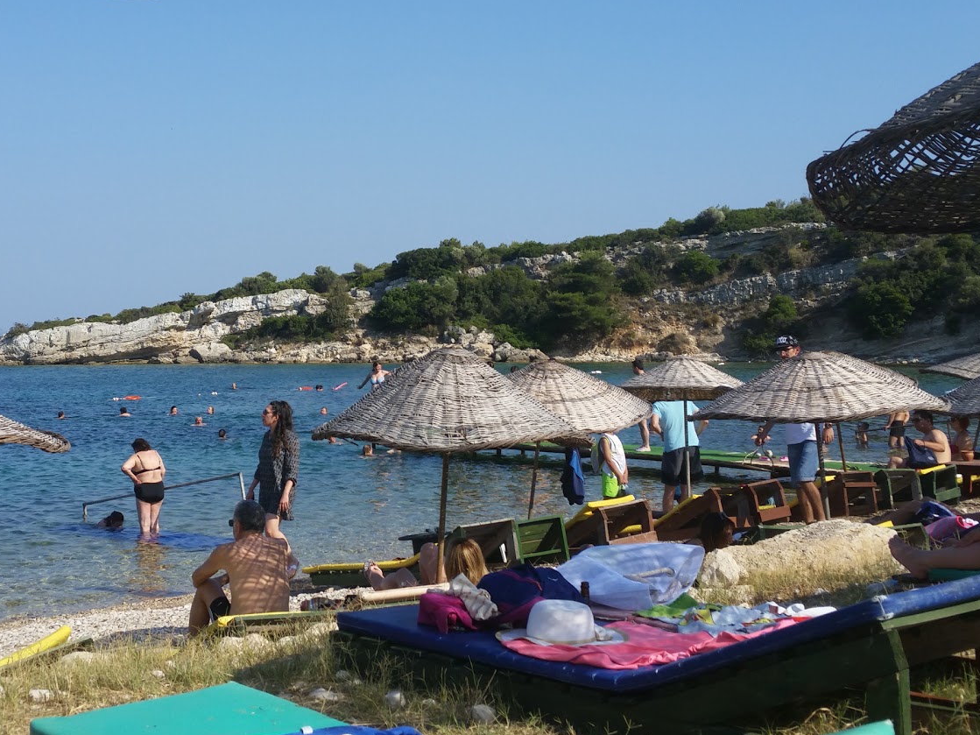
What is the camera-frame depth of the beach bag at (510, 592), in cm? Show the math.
Opposite edges: (477, 584), (541, 584)
Physical size across the line of sight ≈ 29.1 cm
Apparent size = 541 − 477 = 64 px
Focal length ≈ 1080 px
Distance = focal length × physical size / apparent size = 1080 × 29.1 / 64 = 491.1 cm
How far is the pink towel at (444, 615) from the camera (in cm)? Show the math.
Opposite edges: (417, 621), (475, 621)
Physical size across the line of sight ≈ 26.6 cm
Apparent size = 475 − 417 = 58 px
Distance = focal length × physical size / apparent size = 1080 × 26.6 / 58 = 495.3 cm
